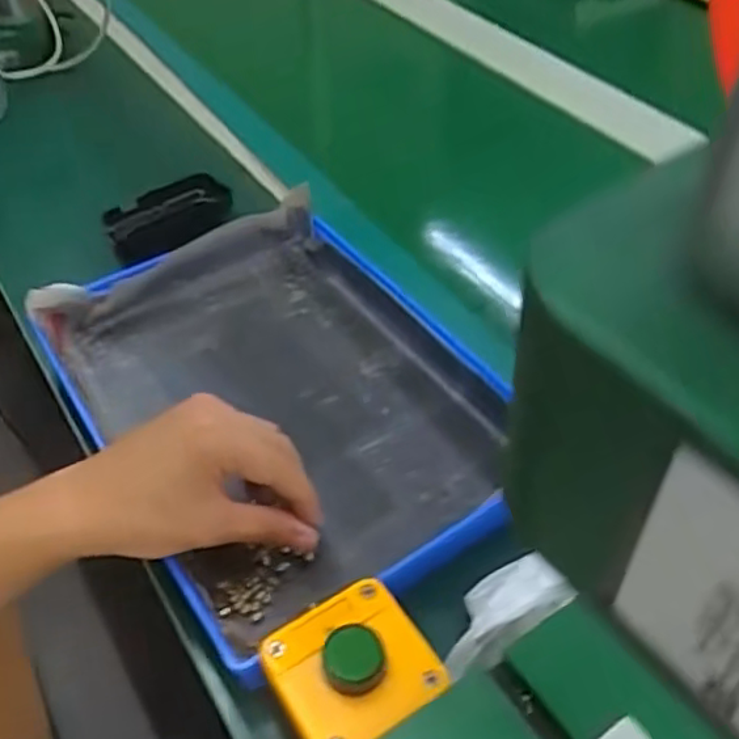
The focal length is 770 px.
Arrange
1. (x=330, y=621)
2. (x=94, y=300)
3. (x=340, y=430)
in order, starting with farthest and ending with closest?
1. (x=94, y=300)
2. (x=340, y=430)
3. (x=330, y=621)

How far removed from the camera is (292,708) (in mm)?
334

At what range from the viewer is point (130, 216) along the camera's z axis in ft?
2.21

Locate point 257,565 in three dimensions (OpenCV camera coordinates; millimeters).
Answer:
(-64, 112, 439)

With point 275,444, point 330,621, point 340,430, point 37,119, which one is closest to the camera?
point 330,621

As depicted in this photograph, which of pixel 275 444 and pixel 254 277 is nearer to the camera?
pixel 275 444

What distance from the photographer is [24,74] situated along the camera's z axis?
87.8 centimetres

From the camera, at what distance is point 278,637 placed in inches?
14.07

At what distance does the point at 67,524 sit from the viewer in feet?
1.25

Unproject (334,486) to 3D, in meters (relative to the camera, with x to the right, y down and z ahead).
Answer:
(-0.022, 0.074, 0.483)

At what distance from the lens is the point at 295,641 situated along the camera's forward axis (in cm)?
35.6

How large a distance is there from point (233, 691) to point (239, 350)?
0.24 metres

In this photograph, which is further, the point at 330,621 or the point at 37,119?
the point at 37,119

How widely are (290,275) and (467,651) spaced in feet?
1.13

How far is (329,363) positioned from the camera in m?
0.55

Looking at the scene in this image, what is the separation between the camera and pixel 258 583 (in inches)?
17.03

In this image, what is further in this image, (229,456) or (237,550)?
(237,550)

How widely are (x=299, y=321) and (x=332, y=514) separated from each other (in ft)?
0.56

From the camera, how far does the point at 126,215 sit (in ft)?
2.21

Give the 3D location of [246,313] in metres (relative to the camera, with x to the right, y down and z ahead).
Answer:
(-0.095, -0.043, 0.592)

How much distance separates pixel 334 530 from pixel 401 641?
115 millimetres

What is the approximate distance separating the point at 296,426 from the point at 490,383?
13.6 centimetres

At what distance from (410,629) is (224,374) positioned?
9.73 inches
